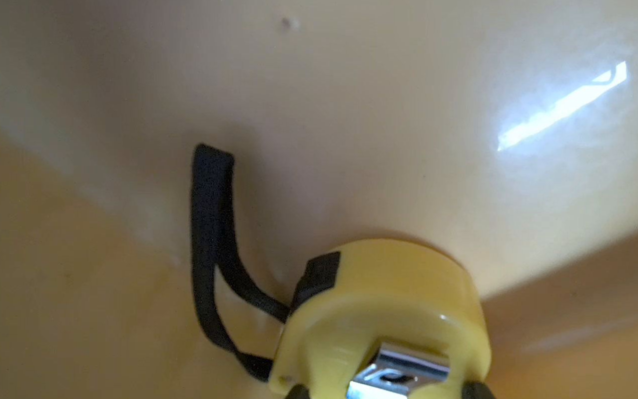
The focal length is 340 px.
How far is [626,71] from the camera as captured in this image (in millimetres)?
57

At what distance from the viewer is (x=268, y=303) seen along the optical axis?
4.23 inches

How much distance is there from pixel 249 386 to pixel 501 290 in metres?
0.080

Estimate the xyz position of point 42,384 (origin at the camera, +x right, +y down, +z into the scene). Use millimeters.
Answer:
(-57, 37, 82)

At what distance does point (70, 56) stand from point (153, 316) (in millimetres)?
61

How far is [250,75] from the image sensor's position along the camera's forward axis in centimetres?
7.7

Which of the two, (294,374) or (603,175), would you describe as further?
(294,374)

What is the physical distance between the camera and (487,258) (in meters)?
0.086

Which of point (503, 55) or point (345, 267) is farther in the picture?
point (345, 267)

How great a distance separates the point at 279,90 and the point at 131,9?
31 mm

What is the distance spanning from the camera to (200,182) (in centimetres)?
8.9

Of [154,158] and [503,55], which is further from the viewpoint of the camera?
[154,158]

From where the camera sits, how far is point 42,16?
0.081m

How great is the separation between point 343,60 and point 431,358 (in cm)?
6.9

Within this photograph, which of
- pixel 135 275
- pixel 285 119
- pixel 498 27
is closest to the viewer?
pixel 498 27

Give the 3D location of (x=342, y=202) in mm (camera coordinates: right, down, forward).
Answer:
(7, 1, 87)

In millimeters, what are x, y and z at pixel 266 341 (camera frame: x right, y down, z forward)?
(-16, 44, 114)

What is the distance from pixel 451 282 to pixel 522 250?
0.022 metres

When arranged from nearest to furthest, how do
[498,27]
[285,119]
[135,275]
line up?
[498,27] → [285,119] → [135,275]

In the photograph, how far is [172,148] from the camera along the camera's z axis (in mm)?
91

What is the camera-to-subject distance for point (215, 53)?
76 millimetres

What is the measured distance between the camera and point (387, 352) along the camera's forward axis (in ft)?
0.266

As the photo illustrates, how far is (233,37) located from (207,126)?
21 mm
